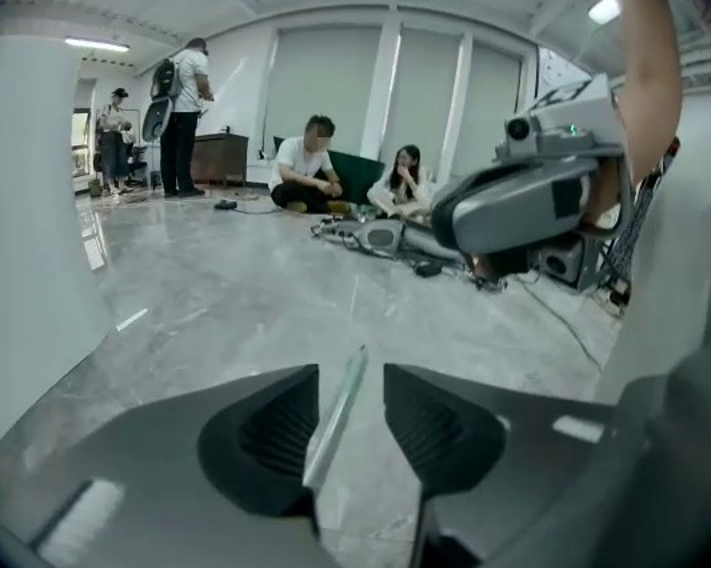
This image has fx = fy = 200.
Tell which is farther away: the spot at (495, 230) or the desk located at (222, 156). The desk located at (222, 156).
How do the spot at (168, 278) and the spot at (415, 251) compare, which is closer to the camera? The spot at (168, 278).
depth from camera for the spot at (440, 104)
Report lengths in cm. About 179.7 cm.
